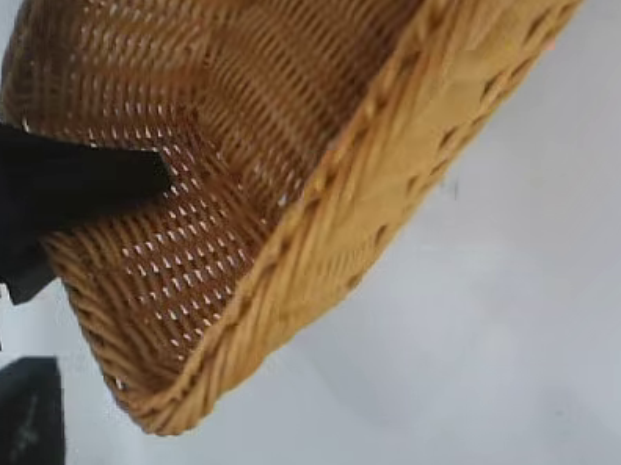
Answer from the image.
What's the depth to the point at column 198, row 71 (m)? Use a full sentence.
As far as I can tell, the point at column 198, row 71 is 0.371 meters from the camera.

Which is farther away in this picture, the point at column 518, row 284 or the point at column 123, row 86? Use a full sentence.
Comparing the point at column 123, row 86 and the point at column 518, row 284, the more distant object is the point at column 123, row 86.

I'd like the distance from the camera to the point at column 32, row 439. Give it in m. Use a full sentence.
The point at column 32, row 439 is at a depth of 0.110 meters.

